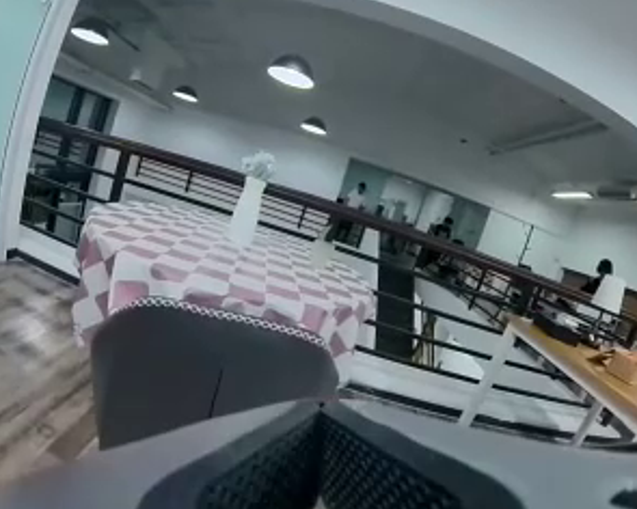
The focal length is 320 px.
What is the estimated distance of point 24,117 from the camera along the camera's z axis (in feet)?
5.008

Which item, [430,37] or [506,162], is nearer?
[430,37]

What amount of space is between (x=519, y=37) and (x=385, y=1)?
82.1 cm

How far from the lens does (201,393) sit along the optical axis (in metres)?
0.443

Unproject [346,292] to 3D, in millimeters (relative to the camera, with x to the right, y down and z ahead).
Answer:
(87, 117, 998)

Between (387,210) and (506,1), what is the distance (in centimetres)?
513.6

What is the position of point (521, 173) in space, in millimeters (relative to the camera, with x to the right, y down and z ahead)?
(4271, -1696, 6096)

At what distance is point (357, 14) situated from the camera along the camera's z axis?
168.9 centimetres

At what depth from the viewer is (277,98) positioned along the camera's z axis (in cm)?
595.6

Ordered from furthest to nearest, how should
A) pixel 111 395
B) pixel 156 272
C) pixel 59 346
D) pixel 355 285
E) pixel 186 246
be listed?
pixel 59 346 > pixel 355 285 > pixel 186 246 > pixel 156 272 > pixel 111 395

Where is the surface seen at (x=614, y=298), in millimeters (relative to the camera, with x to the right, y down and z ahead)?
(1521, 235, 1331)

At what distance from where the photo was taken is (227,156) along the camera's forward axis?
6.302m

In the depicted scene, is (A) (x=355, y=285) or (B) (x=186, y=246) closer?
(B) (x=186, y=246)

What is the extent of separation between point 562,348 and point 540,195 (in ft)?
21.108

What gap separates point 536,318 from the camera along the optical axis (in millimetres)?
1463

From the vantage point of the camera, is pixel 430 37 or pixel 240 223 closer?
pixel 240 223

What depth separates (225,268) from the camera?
0.824m

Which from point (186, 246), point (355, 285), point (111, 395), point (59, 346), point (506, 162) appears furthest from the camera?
point (506, 162)

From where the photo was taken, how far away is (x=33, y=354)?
3.746 ft

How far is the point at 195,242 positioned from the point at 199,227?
22.6 centimetres

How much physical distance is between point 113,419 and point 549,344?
1566 millimetres

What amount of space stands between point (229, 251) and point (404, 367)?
5.009ft

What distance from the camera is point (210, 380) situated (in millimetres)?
435
